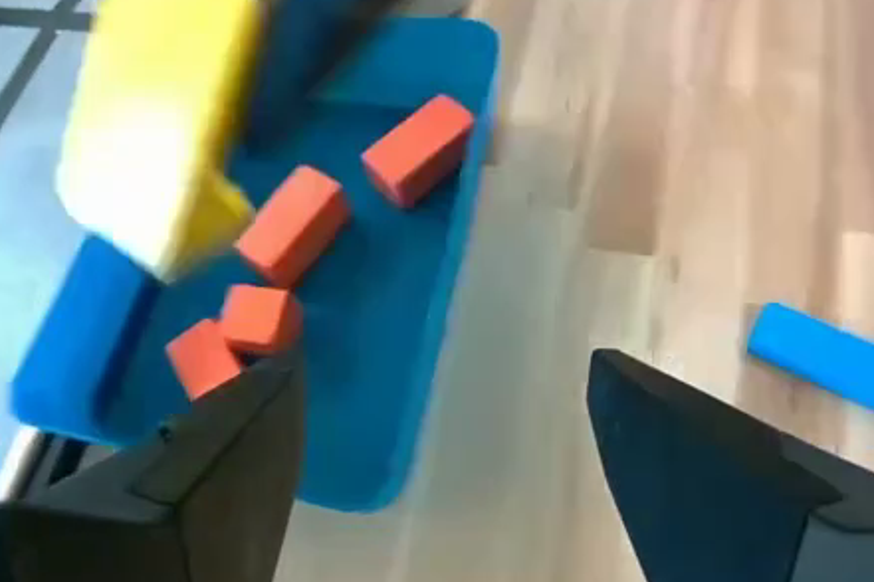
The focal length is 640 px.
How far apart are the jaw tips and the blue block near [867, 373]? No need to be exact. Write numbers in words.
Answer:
Two hundred fifty-nine millimetres.
